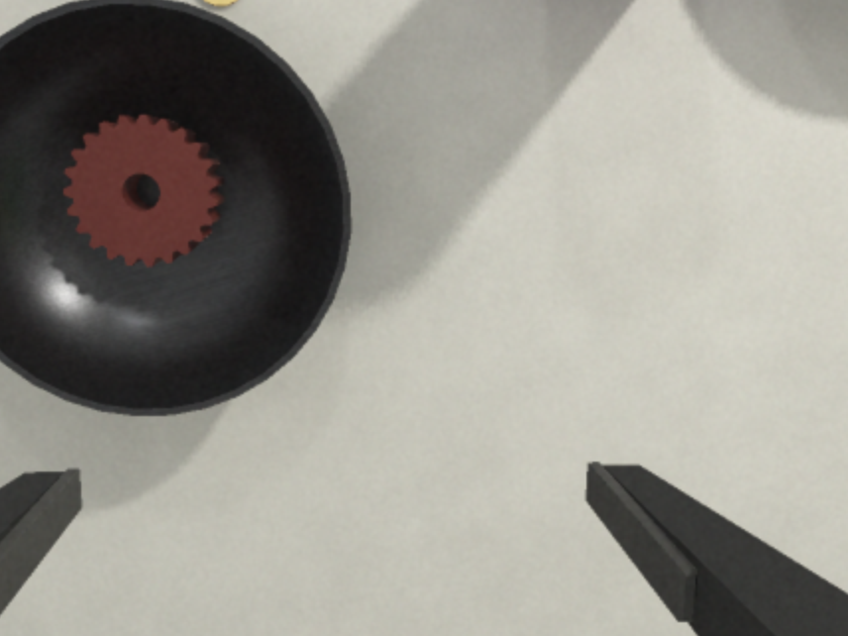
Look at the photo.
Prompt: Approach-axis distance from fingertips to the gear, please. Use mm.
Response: 160

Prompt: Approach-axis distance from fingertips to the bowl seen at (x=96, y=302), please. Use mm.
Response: 176

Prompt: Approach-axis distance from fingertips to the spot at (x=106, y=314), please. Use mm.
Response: 175

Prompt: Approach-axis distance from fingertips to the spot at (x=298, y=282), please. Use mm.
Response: 166

